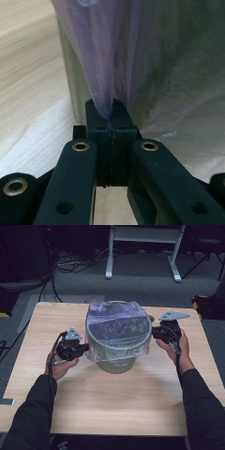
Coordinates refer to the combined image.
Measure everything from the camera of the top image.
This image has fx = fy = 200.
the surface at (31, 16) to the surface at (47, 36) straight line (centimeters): 5.6
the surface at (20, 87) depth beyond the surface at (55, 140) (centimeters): 2.9
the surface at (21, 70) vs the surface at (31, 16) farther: surface at (31, 16)
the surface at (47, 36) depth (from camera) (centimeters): 26.4
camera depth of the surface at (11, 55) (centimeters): 23.4
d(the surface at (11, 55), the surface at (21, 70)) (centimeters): 3.1
